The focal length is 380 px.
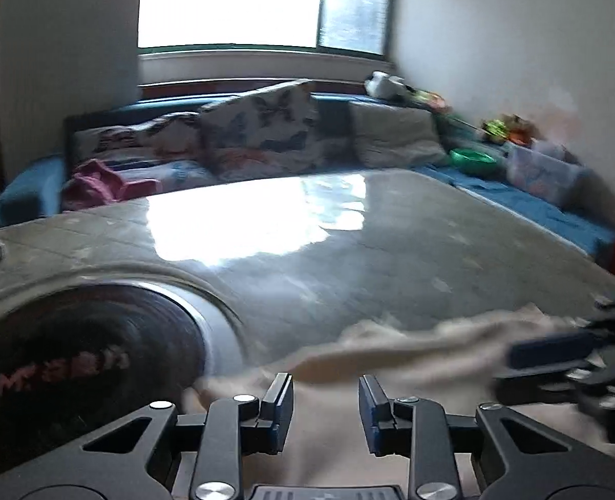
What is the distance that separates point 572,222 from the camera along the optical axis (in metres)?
1.52

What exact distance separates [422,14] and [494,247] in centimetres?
293.7

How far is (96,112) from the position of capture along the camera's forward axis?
61.32 inches

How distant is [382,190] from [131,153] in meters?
1.36

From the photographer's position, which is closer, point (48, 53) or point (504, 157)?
point (48, 53)

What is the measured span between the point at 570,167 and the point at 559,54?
76.2cm

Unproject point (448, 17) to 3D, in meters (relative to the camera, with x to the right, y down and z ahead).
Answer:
(1.024, -1.792, 2.343)

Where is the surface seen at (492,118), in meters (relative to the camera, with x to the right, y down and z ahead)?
(1.232, -0.926, 2.262)

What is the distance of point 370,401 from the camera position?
0.372 feet

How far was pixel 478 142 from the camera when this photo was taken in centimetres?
221.5

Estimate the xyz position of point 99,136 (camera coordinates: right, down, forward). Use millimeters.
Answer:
(-946, -536, 1500)

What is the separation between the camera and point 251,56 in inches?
97.11

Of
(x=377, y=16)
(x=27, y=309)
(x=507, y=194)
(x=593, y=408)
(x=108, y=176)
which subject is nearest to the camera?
(x=593, y=408)

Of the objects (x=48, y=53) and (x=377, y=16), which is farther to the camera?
(x=377, y=16)

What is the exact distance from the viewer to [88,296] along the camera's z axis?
30.2cm

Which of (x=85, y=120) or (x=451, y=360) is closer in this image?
(x=451, y=360)

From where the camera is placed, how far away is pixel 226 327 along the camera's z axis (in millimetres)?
276

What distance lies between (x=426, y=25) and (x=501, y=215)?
2731 millimetres

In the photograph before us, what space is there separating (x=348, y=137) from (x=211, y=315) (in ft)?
6.72

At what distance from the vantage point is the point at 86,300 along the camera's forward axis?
0.972 feet

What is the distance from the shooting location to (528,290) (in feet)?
1.14

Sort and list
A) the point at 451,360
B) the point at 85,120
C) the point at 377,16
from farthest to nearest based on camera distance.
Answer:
the point at 377,16 → the point at 85,120 → the point at 451,360

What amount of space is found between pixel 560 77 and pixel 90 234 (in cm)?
241.1
